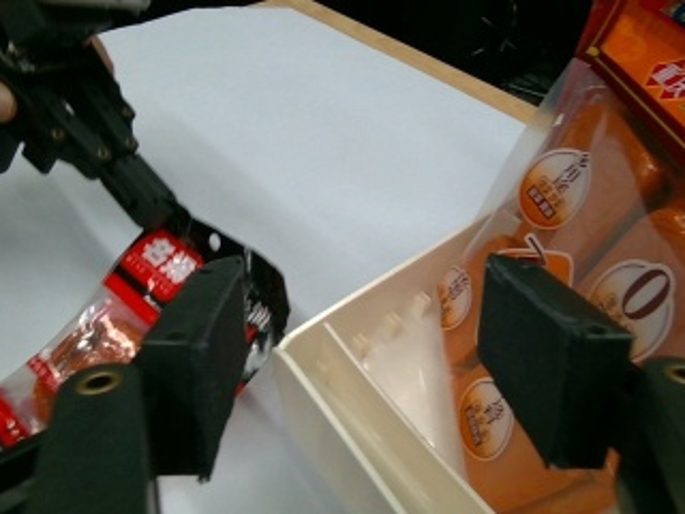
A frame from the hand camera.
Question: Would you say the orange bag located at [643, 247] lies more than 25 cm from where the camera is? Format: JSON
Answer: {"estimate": false}

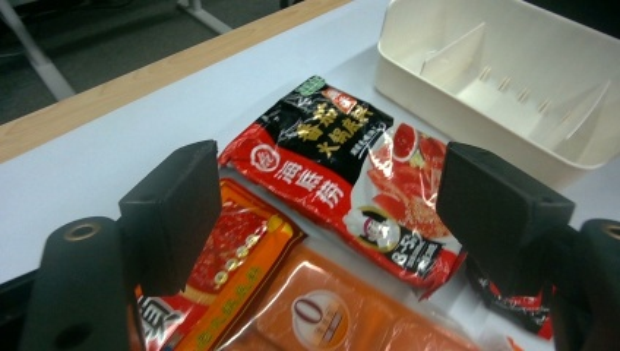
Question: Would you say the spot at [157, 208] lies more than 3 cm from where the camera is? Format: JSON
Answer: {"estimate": true}

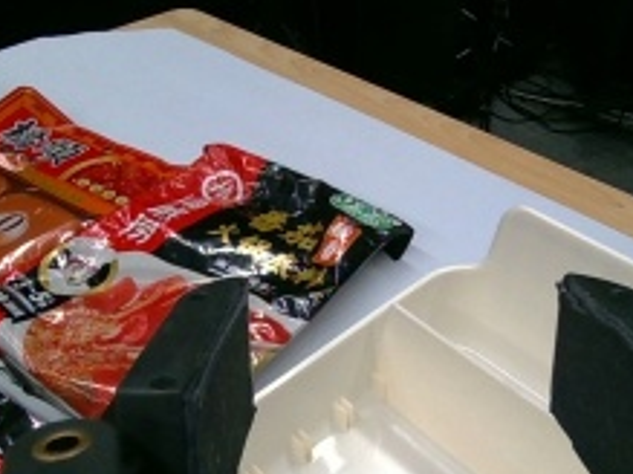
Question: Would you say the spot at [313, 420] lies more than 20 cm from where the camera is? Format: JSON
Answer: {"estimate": true}

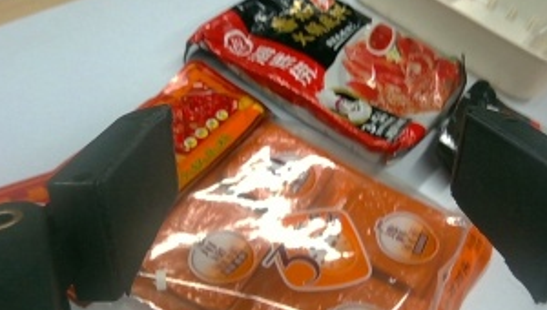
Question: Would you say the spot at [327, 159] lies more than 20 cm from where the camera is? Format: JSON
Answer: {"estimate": true}

